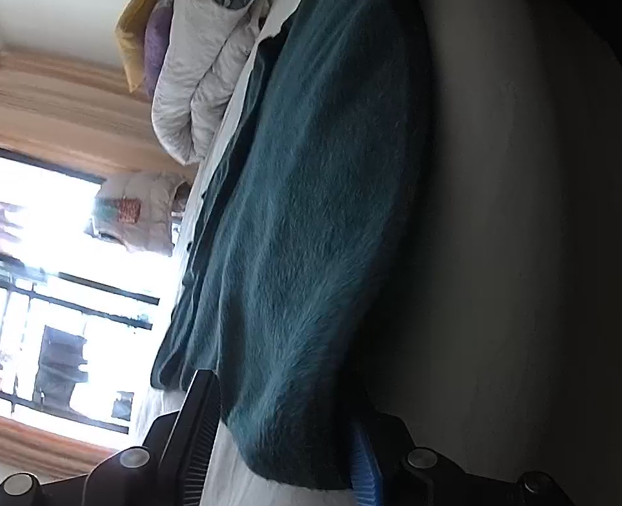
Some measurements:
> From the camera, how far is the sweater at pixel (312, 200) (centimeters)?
18
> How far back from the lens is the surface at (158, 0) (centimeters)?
146
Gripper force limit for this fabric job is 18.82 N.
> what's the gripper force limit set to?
The gripper force limit is 18.82 N.
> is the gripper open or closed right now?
open, jaws apart
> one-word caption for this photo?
Bedroom
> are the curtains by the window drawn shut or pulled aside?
pulled aside
